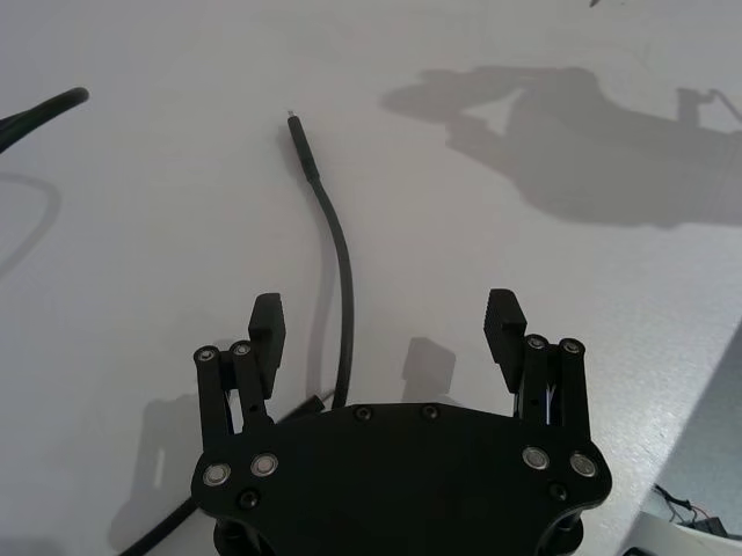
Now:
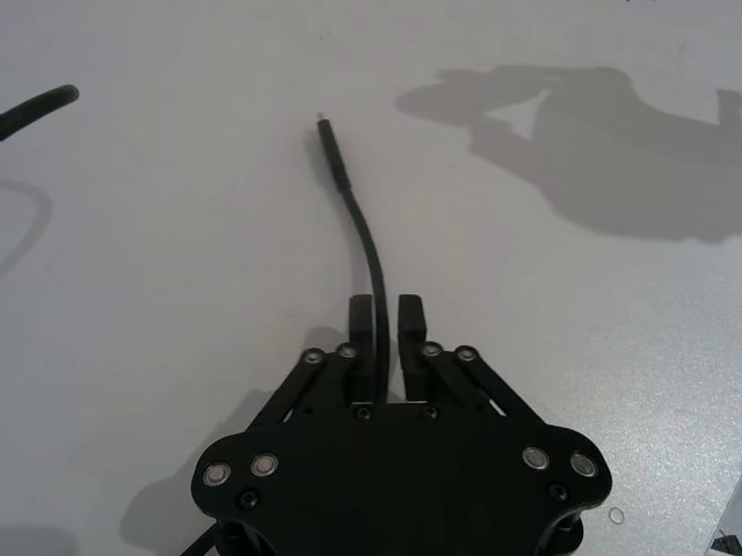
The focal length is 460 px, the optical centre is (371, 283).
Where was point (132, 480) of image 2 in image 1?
[139, 440]
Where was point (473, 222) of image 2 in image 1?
[448, 212]
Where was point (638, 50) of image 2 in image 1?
[607, 51]
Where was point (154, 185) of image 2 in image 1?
[156, 179]
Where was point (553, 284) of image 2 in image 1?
[520, 267]
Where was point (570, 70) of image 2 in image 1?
[543, 70]
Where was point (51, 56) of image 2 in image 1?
[58, 59]
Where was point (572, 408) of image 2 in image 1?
hidden
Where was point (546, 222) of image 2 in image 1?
[516, 211]
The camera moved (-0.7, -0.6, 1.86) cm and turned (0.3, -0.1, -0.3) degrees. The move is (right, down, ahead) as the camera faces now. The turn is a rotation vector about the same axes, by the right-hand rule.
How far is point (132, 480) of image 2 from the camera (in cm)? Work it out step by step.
Match in image 1: (139, 440)
Lens distortion: small
With the camera's turn undone = (139, 440) rotated by (-0.3, 0.1, 0.3) degrees = (139, 441)
Shift in y = 441 - 480 = -39 px
Pixels from centre = 441 - 283 = 158 px
Depth = (focal length * move down - pixels from centre * move ahead) / shift = (460 * (-0.6) - 158 * 1.86) / (-39) = (-276 - 293.88) / (-39) = -569.88 / (-39) = 14.6 cm
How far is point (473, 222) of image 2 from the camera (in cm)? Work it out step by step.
Match in image 1: (448, 212)
Lens distortion: small
With the camera's turn undone = (448, 212) rotated by (-0.3, 0.1, 0.3) degrees = (449, 215)
Shift in x = 449 - 473 = -24 px
Pixels from centre = 449 - 371 = 78 px
Depth = (focal length * move right - pixels from centre * move ahead) / shift = (460 * (-0.7) - 78 * 1.86) / (-24) = (-322 - 145.08) / (-24) = -467.08 / (-24) = 19.5 cm
